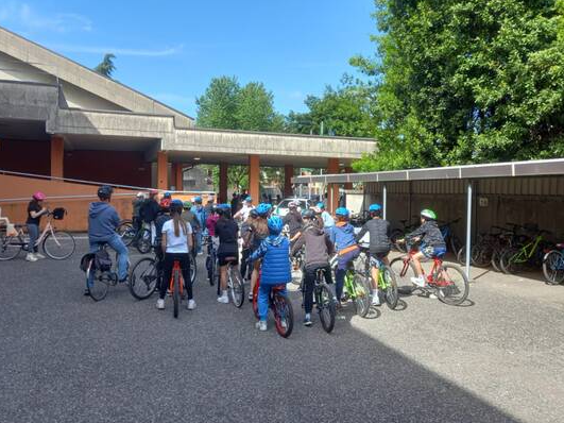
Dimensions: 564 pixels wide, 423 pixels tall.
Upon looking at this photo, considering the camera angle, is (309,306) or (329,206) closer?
(309,306)

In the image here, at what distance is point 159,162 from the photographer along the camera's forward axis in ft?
81.1

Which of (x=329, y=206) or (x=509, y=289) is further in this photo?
(x=329, y=206)

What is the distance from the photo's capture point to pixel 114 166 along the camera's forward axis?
29.8 m

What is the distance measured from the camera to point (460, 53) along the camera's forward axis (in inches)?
625

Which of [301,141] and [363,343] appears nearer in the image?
[363,343]

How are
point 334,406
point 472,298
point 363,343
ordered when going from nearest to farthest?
point 334,406 < point 363,343 < point 472,298

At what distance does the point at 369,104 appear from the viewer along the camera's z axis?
28277mm

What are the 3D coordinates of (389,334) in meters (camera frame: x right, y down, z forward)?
(1.41, 1.62, 6.68)

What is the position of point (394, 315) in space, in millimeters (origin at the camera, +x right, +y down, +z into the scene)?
(1722, 1586, 7761)

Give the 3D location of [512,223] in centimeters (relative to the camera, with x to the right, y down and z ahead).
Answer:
(615, 33, 1360)

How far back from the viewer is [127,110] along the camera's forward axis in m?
28.4

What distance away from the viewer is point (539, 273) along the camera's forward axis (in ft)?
40.1

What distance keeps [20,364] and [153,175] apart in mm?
28599

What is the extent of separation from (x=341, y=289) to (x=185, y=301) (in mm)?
2586

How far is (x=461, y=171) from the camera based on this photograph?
11.7 meters

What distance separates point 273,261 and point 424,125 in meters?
13.0

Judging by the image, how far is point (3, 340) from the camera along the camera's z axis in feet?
19.1

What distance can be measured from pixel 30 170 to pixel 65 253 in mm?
17663

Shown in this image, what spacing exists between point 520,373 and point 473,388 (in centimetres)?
82

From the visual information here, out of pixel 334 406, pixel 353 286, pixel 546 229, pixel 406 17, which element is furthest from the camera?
pixel 406 17

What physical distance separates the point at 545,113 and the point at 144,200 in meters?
11.2

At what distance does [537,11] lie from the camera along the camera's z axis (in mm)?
15324
